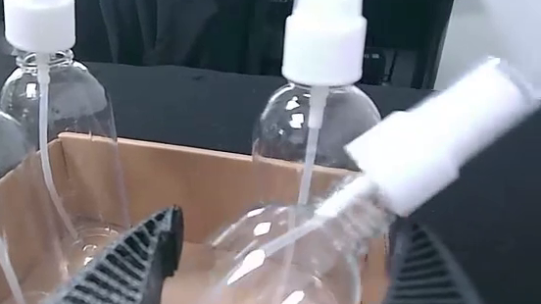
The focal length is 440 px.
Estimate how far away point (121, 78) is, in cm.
43.7
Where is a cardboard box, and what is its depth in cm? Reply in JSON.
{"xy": [211, 183], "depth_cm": 21.2}
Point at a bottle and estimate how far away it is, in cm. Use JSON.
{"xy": [52, 94], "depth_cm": 15.4}
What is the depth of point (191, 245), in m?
0.23
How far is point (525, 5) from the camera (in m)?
1.56
